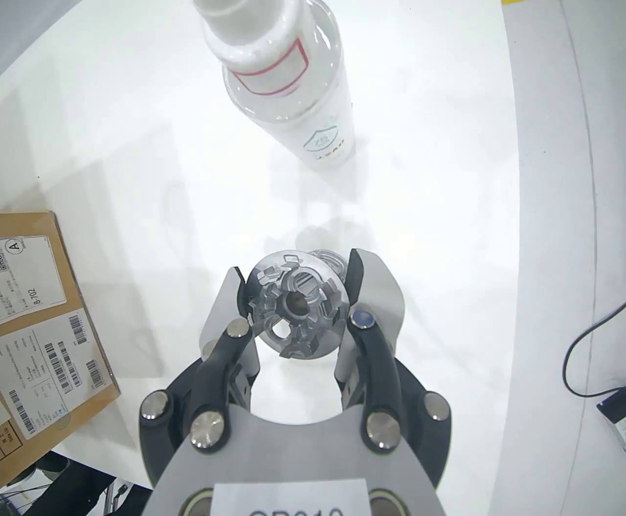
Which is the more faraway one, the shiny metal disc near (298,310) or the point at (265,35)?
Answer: the shiny metal disc near (298,310)
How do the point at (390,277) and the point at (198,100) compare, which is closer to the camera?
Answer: the point at (390,277)
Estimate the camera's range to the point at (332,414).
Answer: approximately 202mm
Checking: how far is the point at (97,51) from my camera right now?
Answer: approximately 191mm
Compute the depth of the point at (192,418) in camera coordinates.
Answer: approximately 59mm
